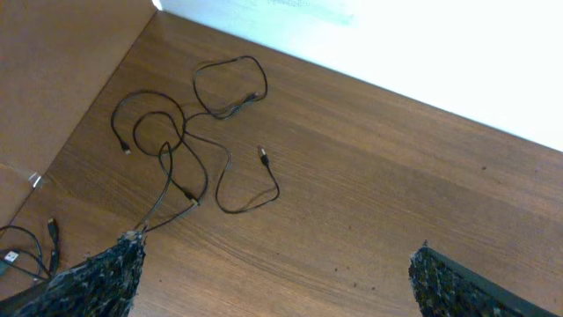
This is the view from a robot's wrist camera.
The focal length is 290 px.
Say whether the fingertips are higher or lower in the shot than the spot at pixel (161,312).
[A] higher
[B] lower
A

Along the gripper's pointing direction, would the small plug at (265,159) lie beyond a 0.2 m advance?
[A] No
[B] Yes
B

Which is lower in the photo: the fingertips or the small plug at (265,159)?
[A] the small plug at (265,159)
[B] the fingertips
B

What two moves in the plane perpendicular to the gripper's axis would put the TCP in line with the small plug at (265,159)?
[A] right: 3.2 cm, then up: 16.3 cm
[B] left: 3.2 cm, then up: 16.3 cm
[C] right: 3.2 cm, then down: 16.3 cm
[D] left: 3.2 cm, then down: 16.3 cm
D

